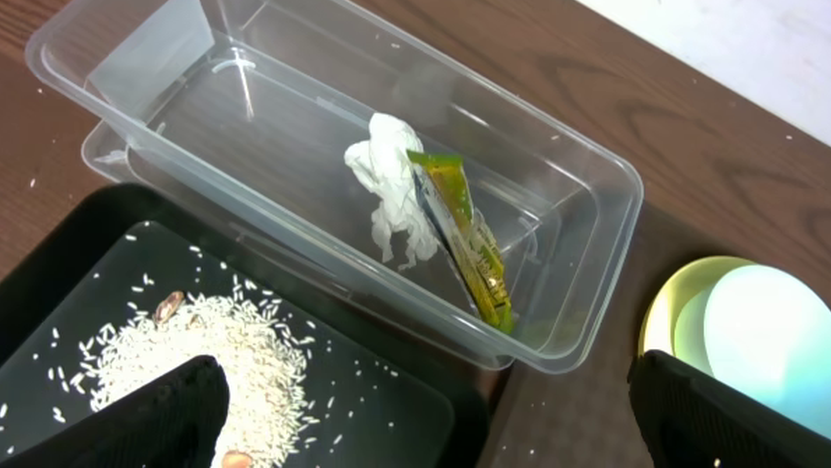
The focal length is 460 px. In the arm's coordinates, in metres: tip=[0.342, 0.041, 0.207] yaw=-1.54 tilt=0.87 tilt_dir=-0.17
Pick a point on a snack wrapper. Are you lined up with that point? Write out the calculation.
Snack wrapper: at (464, 238)
Going straight down, the gripper lands at: (344, 394)
Gap right in the picture: about 0.067 m
Gap up in the picture: about 0.096 m
Picture right, in the arm's axes = (cos(yaw), sin(yaw)) = (cos(-1.54), sin(-1.54)) = (0.031, -1.000)
Picture up, in the arm's axes = (-sin(yaw), cos(yaw)) = (1.000, 0.031)
Move = gap right * picture right + gap up * picture up = 0.067 * (0.031, -1.000) + 0.096 * (1.000, 0.031) = (0.098, -0.064) m
Target = tip + move = (0.342, 0.041) + (0.098, -0.064) = (0.440, -0.023) m
Distance to move = sqrt(0.098^2 + (-0.064)^2) = 0.117 m
Lined up (within 0.02 m)? 0.117 >= 0.02, so no
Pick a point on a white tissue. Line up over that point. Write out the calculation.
White tissue: at (391, 190)
Going straight down, the gripper lands at: (344, 394)
Gap right in the picture: about 0.019 m
Gap up in the picture: about 0.127 m
Picture right, in the arm's axes = (cos(yaw), sin(yaw)) = (cos(-1.54), sin(-1.54)) = (0.031, -1.000)
Picture up, in the arm's axes = (-sin(yaw), cos(yaw)) = (1.000, 0.031)
Move = gap right * picture right + gap up * picture up = 0.019 * (0.031, -1.000) + 0.127 * (1.000, 0.031) = (0.128, -0.015) m
Target = tip + move = (0.342, 0.041) + (0.128, -0.015) = (0.470, 0.026) m
Distance to move = sqrt(0.128^2 + (-0.015)^2) = 0.129 m
Already lined up (within 0.02 m)? 0.129 >= 0.02, so no
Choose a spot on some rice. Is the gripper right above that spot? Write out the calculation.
Rice: at (243, 345)
Going straight down, the gripper lands at: (344, 394)
Gap right in the picture: about -0.066 m
Gap up in the picture: about 0.028 m
Picture right, in the arm's axes = (cos(yaw), sin(yaw)) = (cos(-1.54), sin(-1.54)) = (0.031, -1.000)
Picture up, in the arm's axes = (-sin(yaw), cos(yaw)) = (1.000, 0.031)
Move = gap right * picture right + gap up * picture up = -0.066 * (0.031, -1.000) + 0.028 * (1.000, 0.031) = (0.026, 0.067) m
Target = tip + move = (0.342, 0.041) + (0.026, 0.067) = (0.368, 0.108) m
Distance to move = sqrt(0.026^2 + 0.067^2) = 0.072 m
Lined up (within 0.02 m)? 0.072 >= 0.02, so no
